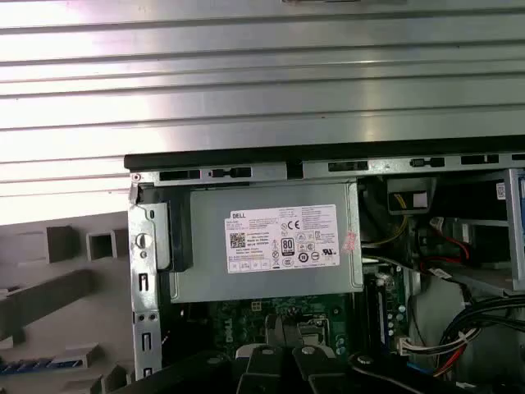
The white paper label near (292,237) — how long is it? 78 mm
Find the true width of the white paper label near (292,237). 42 mm
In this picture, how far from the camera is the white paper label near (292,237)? 225 mm
